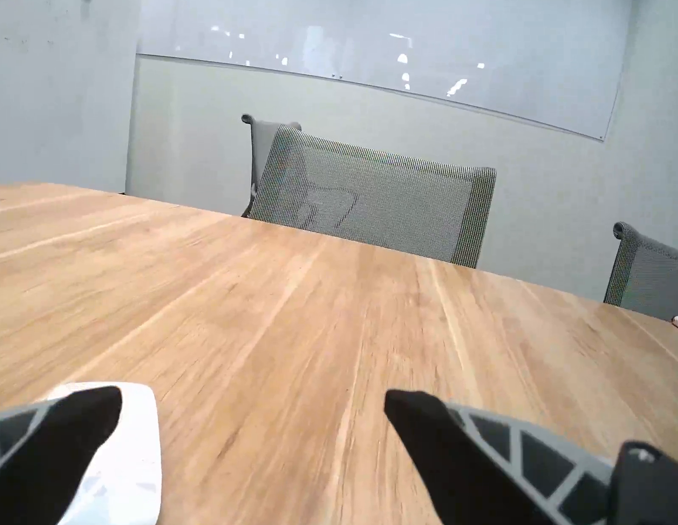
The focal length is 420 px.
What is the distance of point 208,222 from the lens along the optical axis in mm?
667

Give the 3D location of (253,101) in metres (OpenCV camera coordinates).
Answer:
(-0.487, -0.979, 2.437)

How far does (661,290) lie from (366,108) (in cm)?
186.8

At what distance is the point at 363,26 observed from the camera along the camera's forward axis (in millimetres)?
2267

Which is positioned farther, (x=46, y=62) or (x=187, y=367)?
(x=46, y=62)

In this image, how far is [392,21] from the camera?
7.360 ft

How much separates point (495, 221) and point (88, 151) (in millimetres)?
2349

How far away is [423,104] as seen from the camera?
91.76 inches

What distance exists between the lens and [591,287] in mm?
2448

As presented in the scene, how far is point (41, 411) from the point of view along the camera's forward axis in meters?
0.074

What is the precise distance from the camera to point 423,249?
0.857m

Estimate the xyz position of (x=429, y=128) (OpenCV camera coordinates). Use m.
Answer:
(0.508, -0.738, 2.359)

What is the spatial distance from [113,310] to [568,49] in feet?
8.514

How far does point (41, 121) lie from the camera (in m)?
1.740

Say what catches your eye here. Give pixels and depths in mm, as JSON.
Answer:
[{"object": "mouse", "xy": [120, 483], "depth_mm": 150}, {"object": "table", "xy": [302, 317], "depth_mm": 399}]

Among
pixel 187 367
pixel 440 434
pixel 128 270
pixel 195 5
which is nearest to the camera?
pixel 440 434

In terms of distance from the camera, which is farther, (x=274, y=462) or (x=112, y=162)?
(x=112, y=162)

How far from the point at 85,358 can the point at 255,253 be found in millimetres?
328
